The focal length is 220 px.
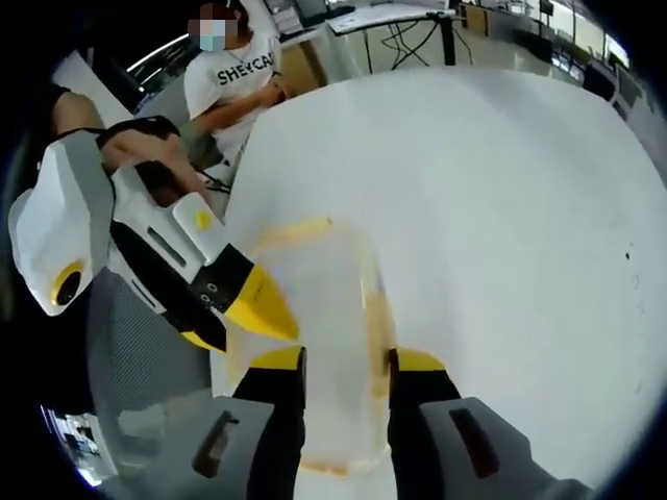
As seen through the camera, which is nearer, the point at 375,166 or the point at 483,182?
the point at 483,182

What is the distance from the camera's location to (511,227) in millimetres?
180

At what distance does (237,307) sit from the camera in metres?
0.083

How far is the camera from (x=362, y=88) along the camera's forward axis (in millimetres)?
356

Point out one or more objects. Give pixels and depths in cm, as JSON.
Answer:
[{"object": "white T-shirt", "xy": [235, 83], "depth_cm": 49.4}, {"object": "container", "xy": [323, 313], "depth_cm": 21.0}]

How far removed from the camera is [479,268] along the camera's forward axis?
7.02 inches

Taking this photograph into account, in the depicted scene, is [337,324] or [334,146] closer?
[337,324]

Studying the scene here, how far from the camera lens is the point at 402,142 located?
264mm

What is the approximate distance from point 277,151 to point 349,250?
0.236m

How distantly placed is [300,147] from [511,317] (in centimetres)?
36.1

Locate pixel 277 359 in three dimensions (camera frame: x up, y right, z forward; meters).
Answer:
(-0.048, -0.029, 0.089)

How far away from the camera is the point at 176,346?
0.232 metres

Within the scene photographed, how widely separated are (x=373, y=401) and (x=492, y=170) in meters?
0.284

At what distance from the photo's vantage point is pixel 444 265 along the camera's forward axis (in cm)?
19.1

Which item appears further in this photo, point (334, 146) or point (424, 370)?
point (334, 146)

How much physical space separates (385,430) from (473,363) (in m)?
0.099

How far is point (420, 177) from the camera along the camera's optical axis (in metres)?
0.234

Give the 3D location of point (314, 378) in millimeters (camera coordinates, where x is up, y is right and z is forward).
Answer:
(-121, -26, 187)
